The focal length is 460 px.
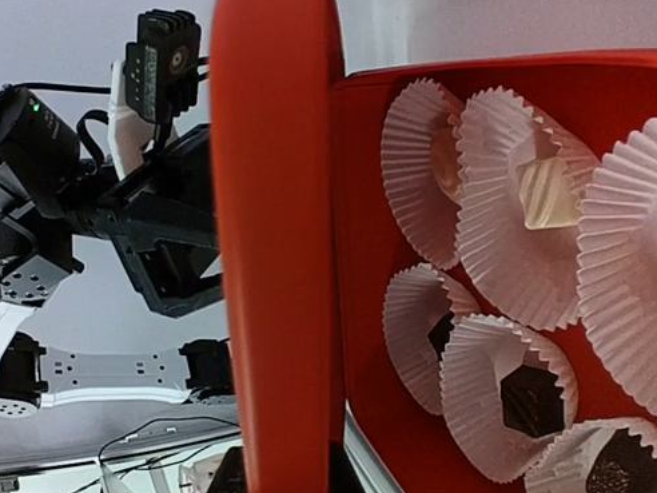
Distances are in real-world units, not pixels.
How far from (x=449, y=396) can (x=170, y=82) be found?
20.2 cm

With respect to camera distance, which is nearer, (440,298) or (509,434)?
(509,434)

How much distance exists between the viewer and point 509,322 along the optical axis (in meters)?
0.164

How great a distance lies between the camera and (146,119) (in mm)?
213

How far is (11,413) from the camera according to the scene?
1.367 ft

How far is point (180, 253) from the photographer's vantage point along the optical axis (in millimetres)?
219

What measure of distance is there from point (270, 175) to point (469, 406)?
7.57 inches

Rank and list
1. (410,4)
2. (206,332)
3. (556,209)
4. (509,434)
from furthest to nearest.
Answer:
(206,332) > (410,4) > (509,434) > (556,209)

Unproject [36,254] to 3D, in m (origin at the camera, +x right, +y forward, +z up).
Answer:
(-0.196, 0.266, -0.007)

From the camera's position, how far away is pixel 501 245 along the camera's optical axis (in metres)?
0.171

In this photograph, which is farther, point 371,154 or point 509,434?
point 371,154

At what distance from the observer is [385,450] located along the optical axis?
0.224 meters

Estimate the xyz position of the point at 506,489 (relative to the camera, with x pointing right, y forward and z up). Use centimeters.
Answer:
(8.6, 18.6, -11.4)

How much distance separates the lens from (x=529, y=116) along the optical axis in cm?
13.6

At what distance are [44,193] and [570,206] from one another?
273 millimetres

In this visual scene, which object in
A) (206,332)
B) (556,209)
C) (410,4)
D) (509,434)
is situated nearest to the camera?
(556,209)

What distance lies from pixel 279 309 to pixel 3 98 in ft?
0.908

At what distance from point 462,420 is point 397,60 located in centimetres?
19.1

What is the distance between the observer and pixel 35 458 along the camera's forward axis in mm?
730

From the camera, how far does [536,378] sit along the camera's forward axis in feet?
0.564

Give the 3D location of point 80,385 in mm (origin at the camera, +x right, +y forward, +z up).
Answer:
(-291, 475, -169)

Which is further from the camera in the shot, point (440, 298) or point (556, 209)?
point (440, 298)

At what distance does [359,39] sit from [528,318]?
206mm
